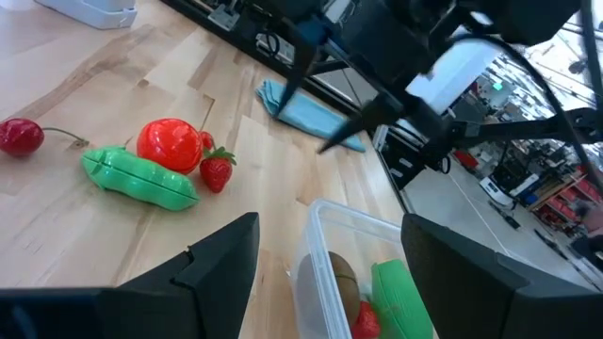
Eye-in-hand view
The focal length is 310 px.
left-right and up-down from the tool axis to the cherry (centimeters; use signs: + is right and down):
-21.2, -0.6
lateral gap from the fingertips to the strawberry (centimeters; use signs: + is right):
-9.8
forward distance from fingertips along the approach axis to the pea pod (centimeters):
12.1
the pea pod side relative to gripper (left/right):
left
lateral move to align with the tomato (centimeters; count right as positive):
-12.7
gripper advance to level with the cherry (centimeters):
11.2
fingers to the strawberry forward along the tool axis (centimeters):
18.7
